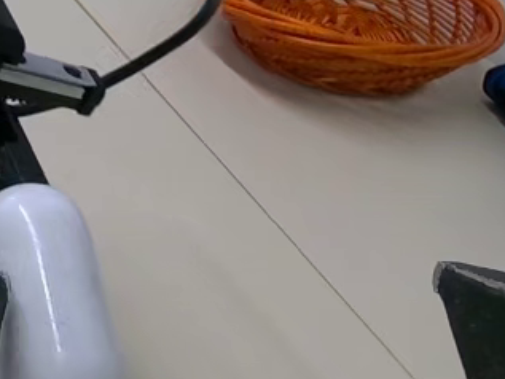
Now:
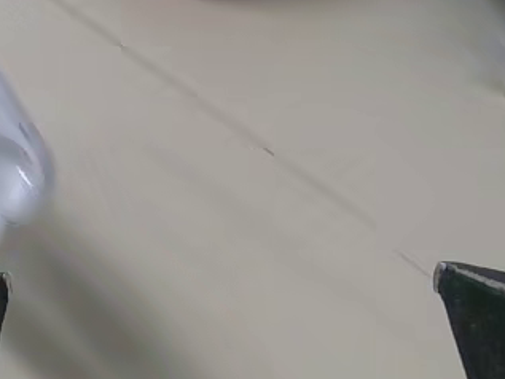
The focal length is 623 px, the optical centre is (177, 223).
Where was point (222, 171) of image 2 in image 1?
[285, 304]
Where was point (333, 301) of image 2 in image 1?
out of view
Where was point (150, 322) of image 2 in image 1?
out of view
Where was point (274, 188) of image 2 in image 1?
[340, 340]
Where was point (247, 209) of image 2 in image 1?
[309, 357]
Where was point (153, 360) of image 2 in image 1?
out of view
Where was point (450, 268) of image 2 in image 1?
on the gripper
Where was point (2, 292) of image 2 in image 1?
on the gripper
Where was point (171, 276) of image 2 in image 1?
out of view
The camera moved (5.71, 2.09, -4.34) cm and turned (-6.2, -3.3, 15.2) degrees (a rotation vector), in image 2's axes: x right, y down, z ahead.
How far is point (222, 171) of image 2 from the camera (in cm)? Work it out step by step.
Same point in image 1: (285, 304)
Lens distortion: small
With the camera's turn undone = (285, 304) rotated by (6.2, 3.3, -15.2) degrees = (330, 201)
Shift in x = 330 - 222 = 108 px
Pixels from centre = 330 - 177 = 153 px
Depth = (focal length * move right - pixels from centre * move ahead) / shift = (623 * 5.71 - 153 * (-4.34)) / 108 = (3557.33 - (-664.02)) / 108 = 4221.35 / 108 = 39.1 cm
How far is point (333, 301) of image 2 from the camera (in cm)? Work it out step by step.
Same point in image 1: out of view, so can't triangulate
Depth by eye ≈ 32.0 cm
